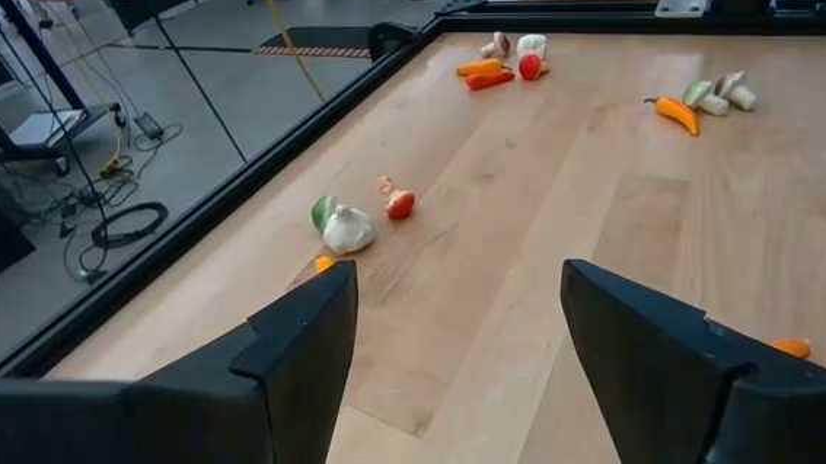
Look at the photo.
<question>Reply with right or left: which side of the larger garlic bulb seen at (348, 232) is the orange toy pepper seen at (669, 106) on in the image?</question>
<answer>right</answer>
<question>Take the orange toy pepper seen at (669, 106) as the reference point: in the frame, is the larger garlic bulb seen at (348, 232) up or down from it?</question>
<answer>down</answer>
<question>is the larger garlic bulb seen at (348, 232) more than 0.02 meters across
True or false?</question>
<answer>true</answer>
